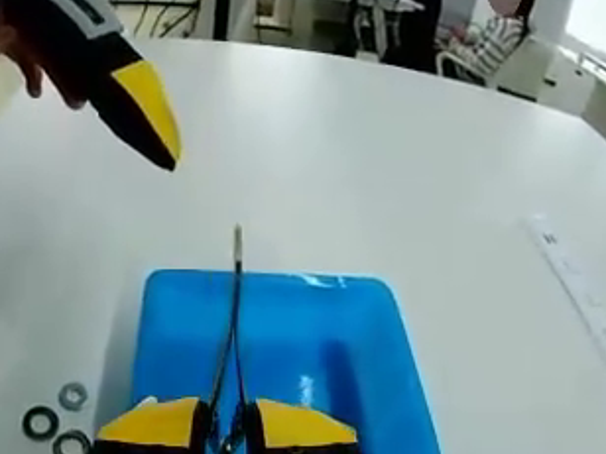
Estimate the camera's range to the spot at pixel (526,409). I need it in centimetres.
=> Approx. 22.8 centimetres.
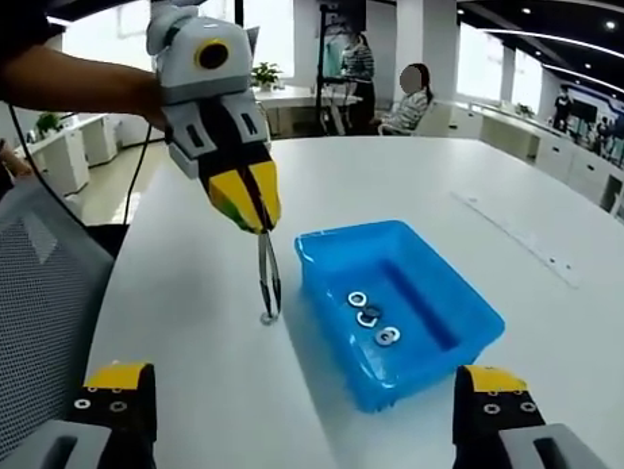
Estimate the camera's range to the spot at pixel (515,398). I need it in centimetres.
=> Approx. 6.7 centimetres.
